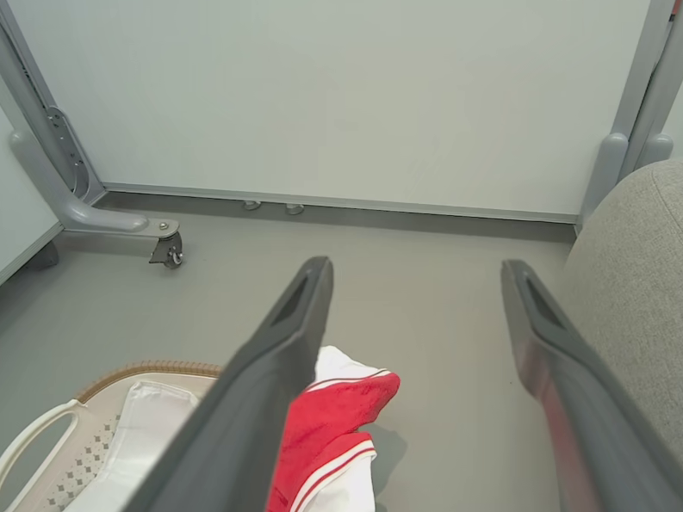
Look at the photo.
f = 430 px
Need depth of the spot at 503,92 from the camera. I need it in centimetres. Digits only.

58.8

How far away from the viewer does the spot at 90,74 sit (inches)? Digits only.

29.3

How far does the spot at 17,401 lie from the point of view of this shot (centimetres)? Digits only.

64.3

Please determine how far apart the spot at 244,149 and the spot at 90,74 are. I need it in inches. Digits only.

10.9

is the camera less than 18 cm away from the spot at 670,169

No.

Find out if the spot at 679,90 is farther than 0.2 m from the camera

Yes.

